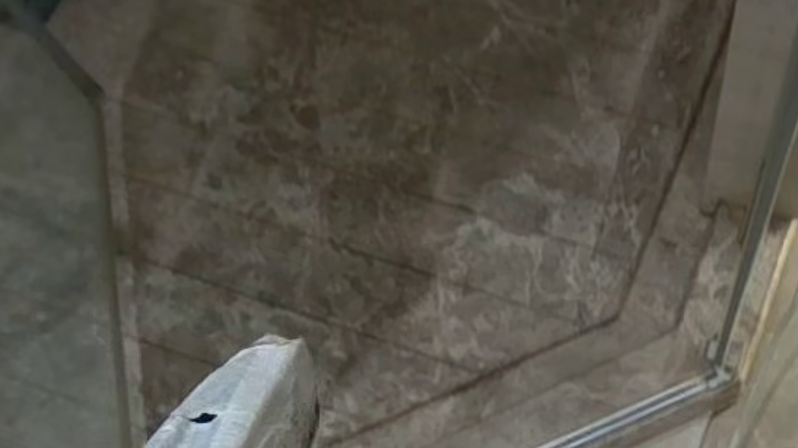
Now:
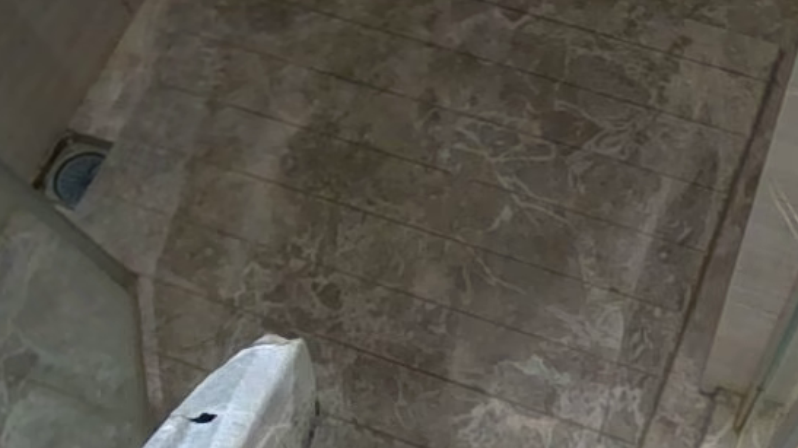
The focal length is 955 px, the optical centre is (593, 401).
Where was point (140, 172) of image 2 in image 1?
out of view
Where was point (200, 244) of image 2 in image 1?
[170, 67]
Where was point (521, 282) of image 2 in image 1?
[509, 102]
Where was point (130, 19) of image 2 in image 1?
out of view
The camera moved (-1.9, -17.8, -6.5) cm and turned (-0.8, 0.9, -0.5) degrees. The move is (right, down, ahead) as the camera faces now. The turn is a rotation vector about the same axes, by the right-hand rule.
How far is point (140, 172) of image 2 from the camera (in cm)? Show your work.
Match in image 1: out of view, so can't triangulate
Depth by eye ≈ 99.3 cm
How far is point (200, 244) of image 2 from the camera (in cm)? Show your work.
Match in image 1: (170, 67)
Lens distortion: small
Corrected for the turn = (170, 67) rotated by (0.8, -0.9, 0.5) degrees = (153, 46)
Parallax in y = 46 - 244 = -198 px
Pixels from centre = 46 - 401 = -355 px
Depth = (focal length · move down - pixels from centre · move ahead) / parallax = (955 · (-17.8) - (-355) · (-6.5)) / (-198) = (-16999 - 2307.5) / (-198) = -19306.5 / (-198) = 97.5 cm
